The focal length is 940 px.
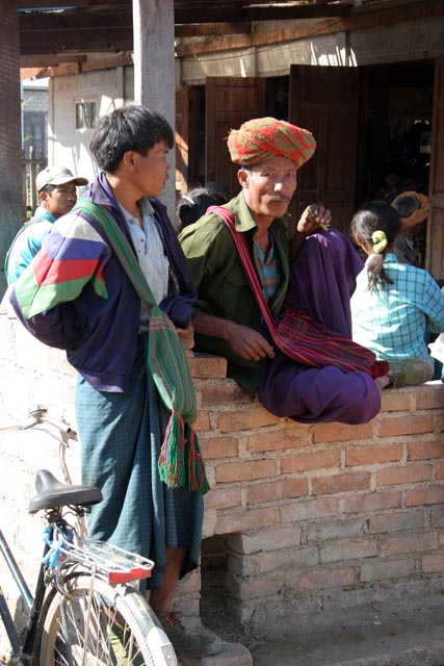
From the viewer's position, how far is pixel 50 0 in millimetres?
8109

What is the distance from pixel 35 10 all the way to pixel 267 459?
7456 millimetres

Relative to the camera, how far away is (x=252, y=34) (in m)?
11.0

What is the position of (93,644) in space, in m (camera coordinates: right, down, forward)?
(-0.43, 1.03, 3.12)

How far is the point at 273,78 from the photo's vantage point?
38.4 ft

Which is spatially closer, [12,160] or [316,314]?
[316,314]

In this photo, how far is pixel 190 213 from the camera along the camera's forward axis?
6180 millimetres

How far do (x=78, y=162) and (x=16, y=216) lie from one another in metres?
9.00

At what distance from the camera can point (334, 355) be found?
3.63 metres

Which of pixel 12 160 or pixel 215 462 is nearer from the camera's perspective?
pixel 215 462

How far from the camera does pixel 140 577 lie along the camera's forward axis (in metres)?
2.68

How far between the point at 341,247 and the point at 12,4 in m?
4.23

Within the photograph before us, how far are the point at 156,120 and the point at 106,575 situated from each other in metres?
1.45

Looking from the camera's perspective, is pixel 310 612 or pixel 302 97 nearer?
pixel 310 612

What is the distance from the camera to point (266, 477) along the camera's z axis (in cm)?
375

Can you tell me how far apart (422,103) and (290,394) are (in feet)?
28.1

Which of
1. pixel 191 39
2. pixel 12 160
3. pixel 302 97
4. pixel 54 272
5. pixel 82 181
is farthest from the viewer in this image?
pixel 191 39

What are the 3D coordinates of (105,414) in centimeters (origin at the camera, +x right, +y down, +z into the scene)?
(-38, 27, 308)

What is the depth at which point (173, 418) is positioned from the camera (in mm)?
3020

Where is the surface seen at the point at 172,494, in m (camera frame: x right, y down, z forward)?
(-0.16, 0.53, 3.11)

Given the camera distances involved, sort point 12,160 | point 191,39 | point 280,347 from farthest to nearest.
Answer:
point 191,39
point 12,160
point 280,347

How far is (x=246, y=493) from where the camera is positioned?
3.71m

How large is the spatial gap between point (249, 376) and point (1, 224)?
12.1 feet
